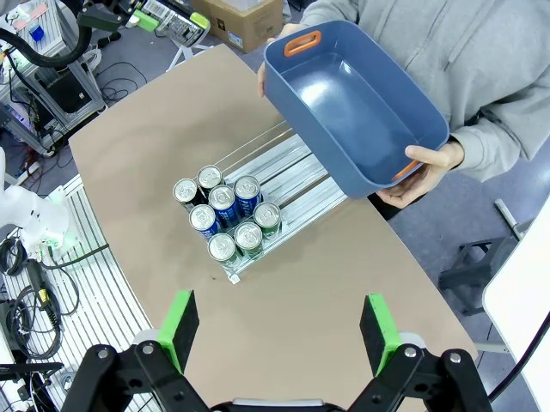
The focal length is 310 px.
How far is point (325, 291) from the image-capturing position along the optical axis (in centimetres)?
67.1

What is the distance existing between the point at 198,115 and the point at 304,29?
0.44 metres

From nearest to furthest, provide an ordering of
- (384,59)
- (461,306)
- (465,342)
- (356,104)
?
(384,59), (356,104), (465,342), (461,306)

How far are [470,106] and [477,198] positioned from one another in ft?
5.06

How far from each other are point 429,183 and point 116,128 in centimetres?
82.4

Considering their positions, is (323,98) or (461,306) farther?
(461,306)

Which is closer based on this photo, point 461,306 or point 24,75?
point 24,75

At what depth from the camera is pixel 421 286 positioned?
66.9 centimetres

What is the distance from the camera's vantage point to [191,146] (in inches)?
30.88

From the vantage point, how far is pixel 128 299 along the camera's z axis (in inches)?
31.31

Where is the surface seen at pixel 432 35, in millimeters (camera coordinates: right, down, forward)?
(286, -320, 440)

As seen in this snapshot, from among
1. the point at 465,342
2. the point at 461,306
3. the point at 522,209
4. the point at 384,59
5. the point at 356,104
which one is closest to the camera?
the point at 384,59

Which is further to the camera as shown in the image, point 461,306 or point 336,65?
point 461,306

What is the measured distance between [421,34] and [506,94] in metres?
0.19

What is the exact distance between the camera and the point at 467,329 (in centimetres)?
148.5

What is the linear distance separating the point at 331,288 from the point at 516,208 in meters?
1.86

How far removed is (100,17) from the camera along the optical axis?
268mm

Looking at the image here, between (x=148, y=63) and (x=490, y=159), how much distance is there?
7.435ft

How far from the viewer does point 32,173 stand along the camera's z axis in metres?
1.71

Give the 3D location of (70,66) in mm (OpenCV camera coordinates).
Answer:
(-1157, -836, 1347)

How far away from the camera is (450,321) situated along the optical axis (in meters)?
0.64

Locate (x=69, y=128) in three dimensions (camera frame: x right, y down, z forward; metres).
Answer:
(-1.344, -0.557, 1.662)

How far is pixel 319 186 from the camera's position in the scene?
2.427 ft
